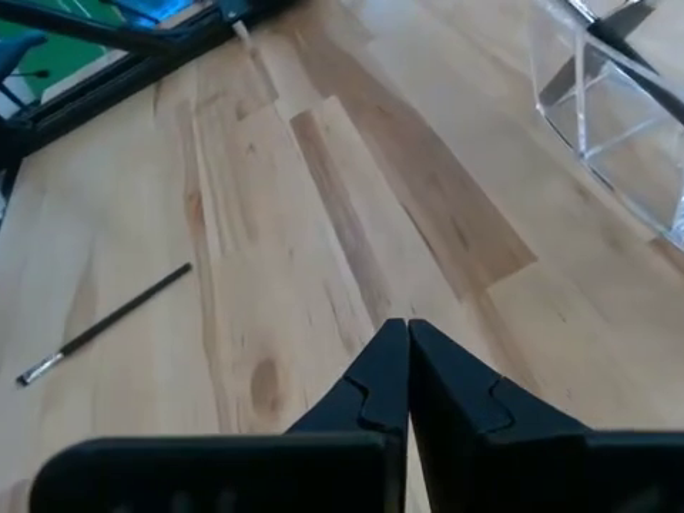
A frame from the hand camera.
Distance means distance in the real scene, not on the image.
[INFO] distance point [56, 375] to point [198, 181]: 17.3 cm
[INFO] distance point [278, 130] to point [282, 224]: 10.8 cm
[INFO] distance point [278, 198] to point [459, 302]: 16.0 cm
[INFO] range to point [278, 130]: 38.4 cm
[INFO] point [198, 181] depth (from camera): 38.7 cm
